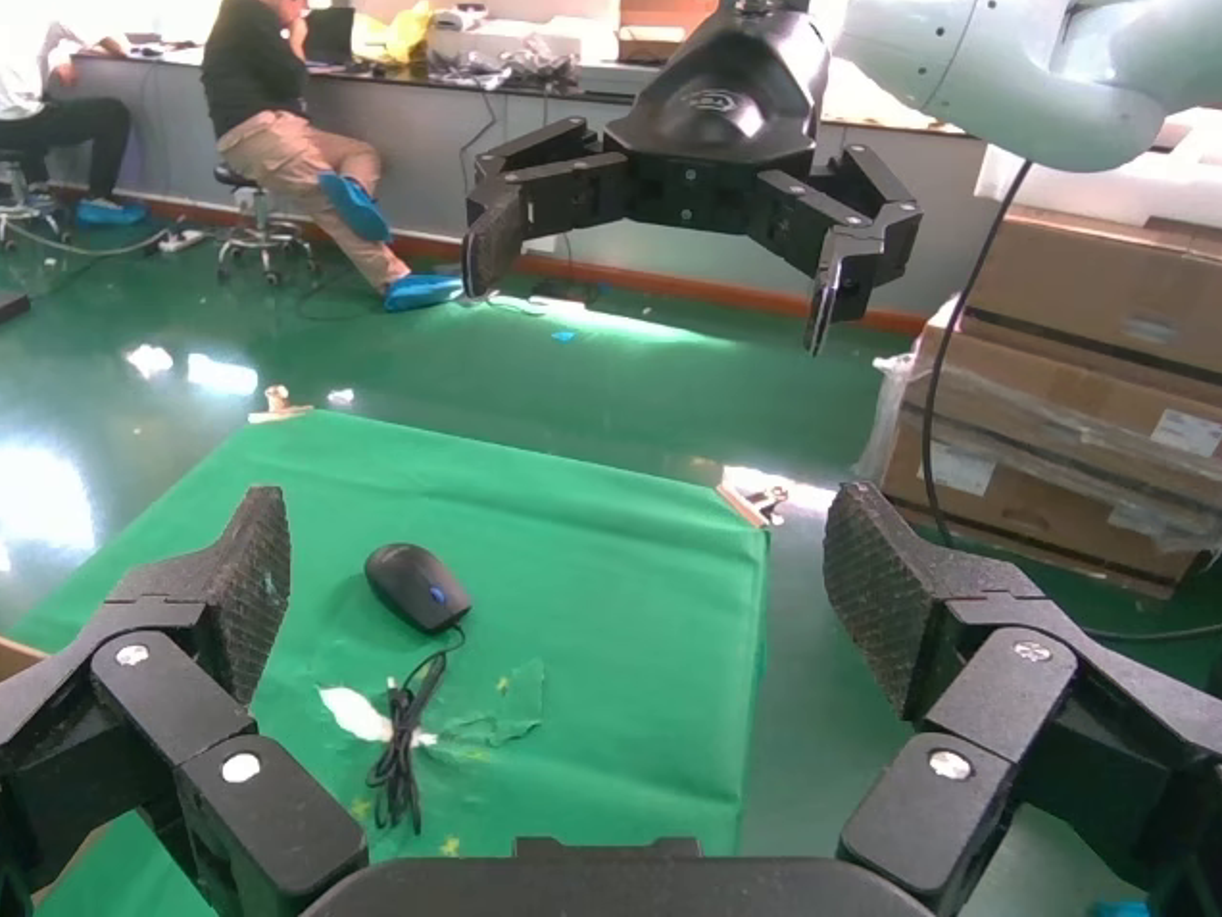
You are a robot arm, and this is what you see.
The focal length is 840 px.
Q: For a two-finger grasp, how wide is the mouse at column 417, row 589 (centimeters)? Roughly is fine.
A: Approximately 6 centimeters.
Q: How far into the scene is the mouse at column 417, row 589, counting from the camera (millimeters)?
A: Approximately 775 millimeters.
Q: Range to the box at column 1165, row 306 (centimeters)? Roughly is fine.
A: Approximately 101 centimeters.
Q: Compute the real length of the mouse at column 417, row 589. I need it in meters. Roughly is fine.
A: Approximately 0.10 meters.
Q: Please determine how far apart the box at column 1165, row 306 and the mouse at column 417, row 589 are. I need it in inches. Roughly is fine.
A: Approximately 38 inches.
